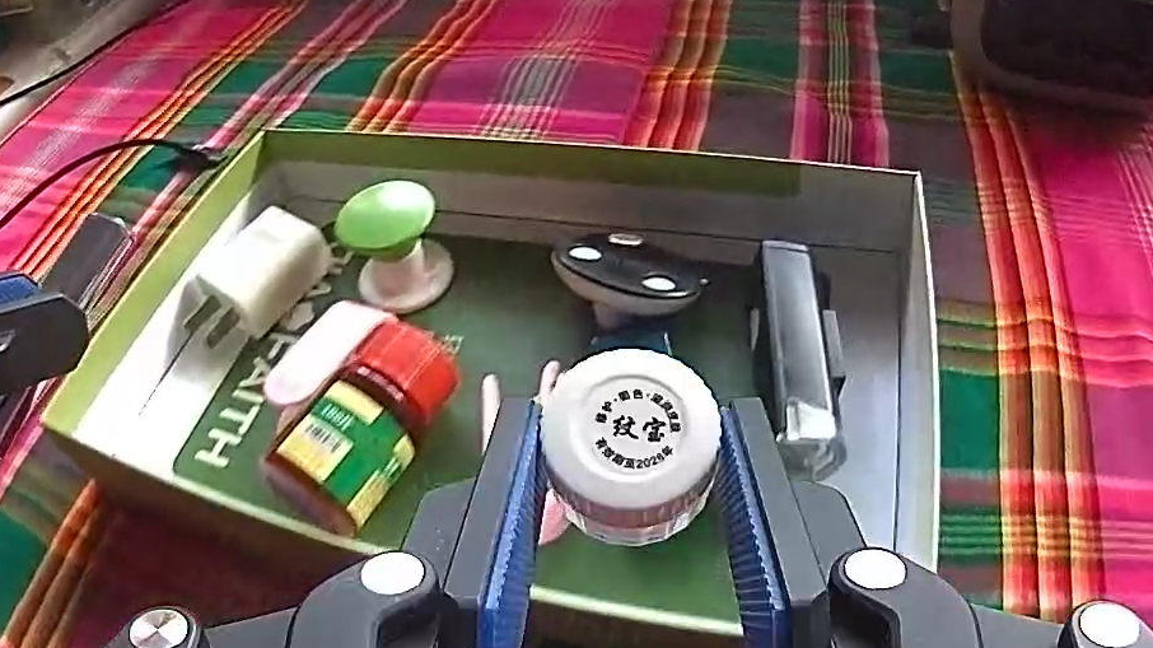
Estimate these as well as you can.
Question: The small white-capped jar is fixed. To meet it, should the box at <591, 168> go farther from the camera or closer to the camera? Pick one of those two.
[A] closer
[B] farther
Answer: A

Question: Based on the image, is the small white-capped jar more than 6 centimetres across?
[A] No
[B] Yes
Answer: A

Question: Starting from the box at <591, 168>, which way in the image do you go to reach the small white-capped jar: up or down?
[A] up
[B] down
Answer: B

